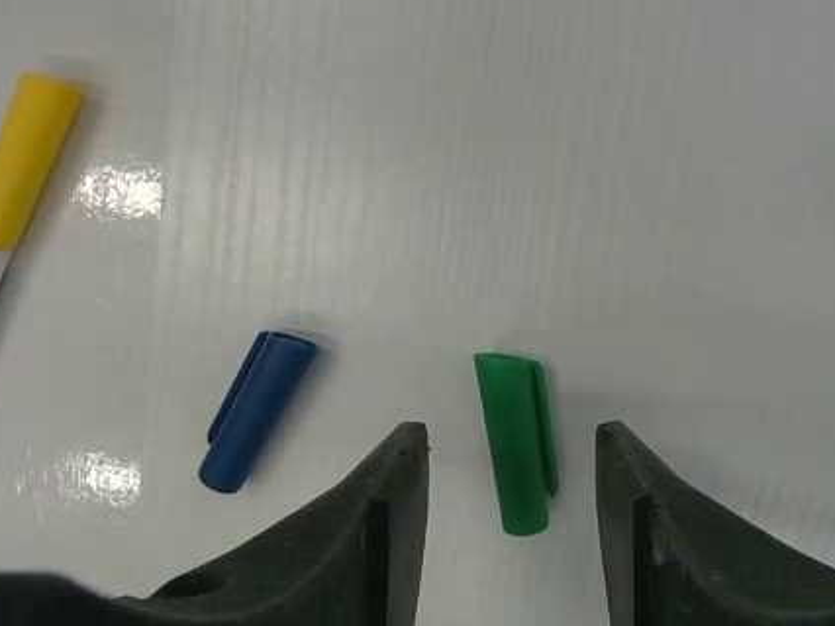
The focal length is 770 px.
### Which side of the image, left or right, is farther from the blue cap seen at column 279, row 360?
right

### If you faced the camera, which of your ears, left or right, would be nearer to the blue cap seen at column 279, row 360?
right

